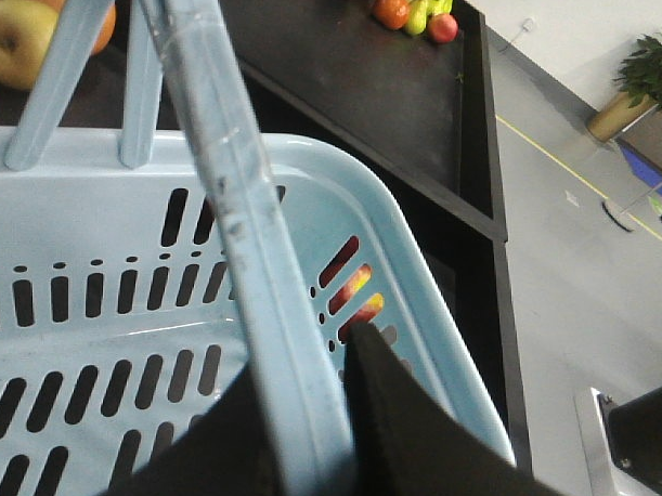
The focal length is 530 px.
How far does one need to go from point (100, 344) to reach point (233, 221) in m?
0.244

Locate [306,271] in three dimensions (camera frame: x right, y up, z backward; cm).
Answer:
(-1.3, -1.3, -28.3)

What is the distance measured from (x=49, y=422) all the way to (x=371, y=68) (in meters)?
0.892

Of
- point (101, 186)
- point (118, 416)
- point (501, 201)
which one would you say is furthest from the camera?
point (501, 201)

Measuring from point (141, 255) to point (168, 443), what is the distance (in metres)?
0.107

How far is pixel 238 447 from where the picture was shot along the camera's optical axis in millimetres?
71

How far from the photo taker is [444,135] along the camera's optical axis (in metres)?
0.998

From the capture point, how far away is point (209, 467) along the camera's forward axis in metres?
0.066

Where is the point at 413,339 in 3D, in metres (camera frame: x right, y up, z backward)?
(0.034, -0.038, -0.222)

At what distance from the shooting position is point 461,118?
1102 millimetres

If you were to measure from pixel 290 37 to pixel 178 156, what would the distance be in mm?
769

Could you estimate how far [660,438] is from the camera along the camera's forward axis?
1.567 feet

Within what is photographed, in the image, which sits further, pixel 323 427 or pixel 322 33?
pixel 322 33

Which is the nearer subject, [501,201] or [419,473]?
[419,473]

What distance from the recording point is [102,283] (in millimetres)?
286

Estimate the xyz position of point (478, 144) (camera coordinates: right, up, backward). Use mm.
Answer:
(259, 182, -941)

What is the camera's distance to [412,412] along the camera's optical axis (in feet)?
0.268

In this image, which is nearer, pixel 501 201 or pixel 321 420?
pixel 321 420

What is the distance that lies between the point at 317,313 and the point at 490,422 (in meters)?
0.124

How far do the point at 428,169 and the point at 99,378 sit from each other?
0.667 meters

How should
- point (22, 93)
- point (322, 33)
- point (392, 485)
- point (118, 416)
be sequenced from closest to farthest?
point (392, 485) < point (118, 416) < point (22, 93) < point (322, 33)

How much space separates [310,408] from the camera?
0.266ft

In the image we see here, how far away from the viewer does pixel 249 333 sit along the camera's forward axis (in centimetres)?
9.1
